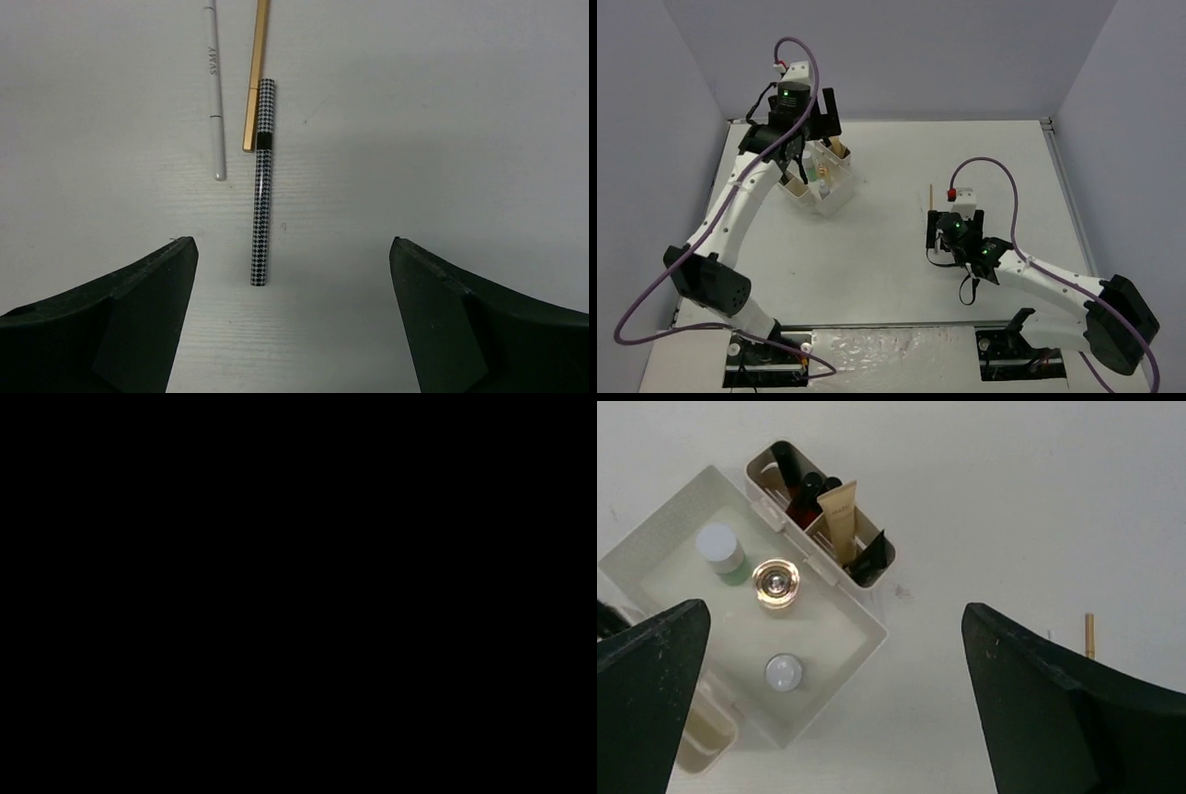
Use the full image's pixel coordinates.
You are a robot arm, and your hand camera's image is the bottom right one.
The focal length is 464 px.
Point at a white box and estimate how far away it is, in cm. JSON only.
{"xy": [674, 568], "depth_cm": 44.1}
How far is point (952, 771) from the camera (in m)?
0.437
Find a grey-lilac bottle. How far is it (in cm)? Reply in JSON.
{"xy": [784, 674], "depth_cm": 33.6}
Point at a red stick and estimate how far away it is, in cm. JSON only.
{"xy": [804, 503], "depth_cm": 33.8}
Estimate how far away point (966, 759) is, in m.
0.441
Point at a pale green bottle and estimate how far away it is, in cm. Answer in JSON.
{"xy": [720, 551], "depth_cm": 33.5}
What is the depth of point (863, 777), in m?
0.426
